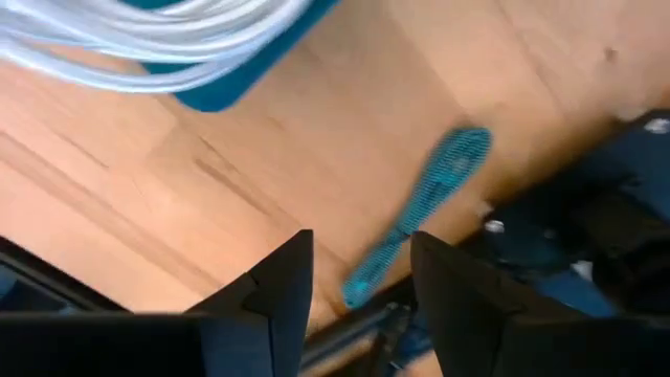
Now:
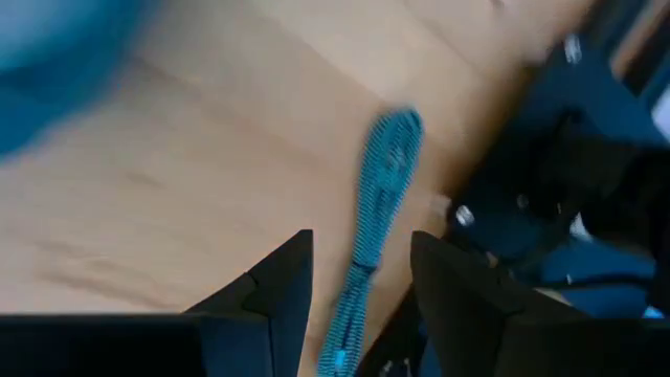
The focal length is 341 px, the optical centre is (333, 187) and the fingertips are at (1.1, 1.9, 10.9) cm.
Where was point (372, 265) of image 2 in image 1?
[408, 233]
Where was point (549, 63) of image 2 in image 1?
[633, 126]
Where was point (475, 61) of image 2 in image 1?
[565, 104]
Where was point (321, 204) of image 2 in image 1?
[387, 178]
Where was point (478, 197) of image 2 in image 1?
[514, 216]
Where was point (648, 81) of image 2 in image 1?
out of view
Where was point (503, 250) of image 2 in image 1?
[515, 259]
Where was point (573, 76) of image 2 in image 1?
[648, 146]
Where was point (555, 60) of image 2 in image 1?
[637, 127]
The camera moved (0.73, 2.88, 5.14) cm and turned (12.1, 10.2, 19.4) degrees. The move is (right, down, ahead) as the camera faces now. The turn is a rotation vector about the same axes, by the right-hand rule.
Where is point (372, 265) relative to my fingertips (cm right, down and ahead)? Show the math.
In image 1: (408, 233)
Lens distortion: small
Without the rotation = (408, 233) rotated by (-12.1, -10.2, -19.4) degrees = (372, 288)
Parallax in y = 288 − 265 = 23 px
Pixels from centre = 288 − 187 = 101 px
Depth = (focal length × move down − pixels from centre × move ahead) ÷ parallax = (341 × 2.88 − 101 × 5.14) ÷ 23 = (982.08 − 519.14) ÷ 23 = 462.94 ÷ 23 = 20.1 cm
Right of the camera = (x − centre x) × depth ÷ focal length = (372 − 333) × 20.1 ÷ 341 = 2.3 cm
Down from the camera = (y − centre y) × depth ÷ focal length = (265 − 187) × 20.1 ÷ 341 = 4.6 cm
From the fingertips = (right, down, depth) − fingertips = (2.3, 4.6, 20.1) − (1.1, 1.9, 10.9) = (1.2, 2.7, 9.2) cm
Between the fingers? no
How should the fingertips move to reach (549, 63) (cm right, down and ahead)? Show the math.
In image 1: (633, 126)
Lens distortion: small
Without the rotation = (633, 126) rotated by (-12.1, -10.2, -19.4) degrees = (512, 128)
Parallax in y = 128 − 63 = 65 px
Pixels from centre = 128 − 187 = -59 px
Depth = (focal length × move down − pixels from centre × move ahead) ÷ parallax = (341 × 2.88 − (-59) × 5.14) ÷ 65 = (982.08 − (-303.26)) ÷ 65 = 1285.34 ÷ 65 = 19.8 cm
Right of the camera = (x − centre x) × depth ÷ focal length = (549 − 333) × 19.8 ÷ 341 = 12.5 cm
Down from the camera = (y − centre y) × depth ÷ focal length = (63 − 187) × 19.8 ÷ 341 = -7.2 cm
From the fingertips = (right, down, depth) − fingertips = (12.5, -7.2, 19.8) − (1.1, 1.9, 10.9) = (11.4, -9.1, 8.9) cm
Between the fingers? no
